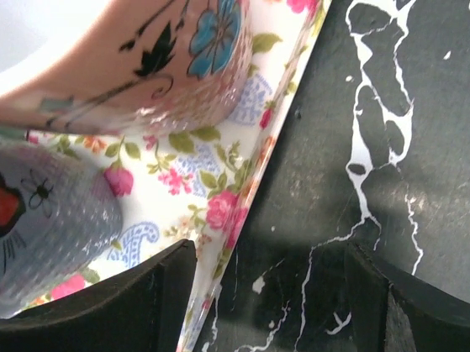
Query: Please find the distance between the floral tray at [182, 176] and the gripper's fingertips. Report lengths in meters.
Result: 0.051 meters in a straight line.
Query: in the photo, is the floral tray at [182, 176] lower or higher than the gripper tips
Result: The floral tray at [182, 176] is higher in the photo.
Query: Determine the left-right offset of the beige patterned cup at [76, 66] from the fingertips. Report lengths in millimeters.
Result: Something like 27 millimeters to the left.
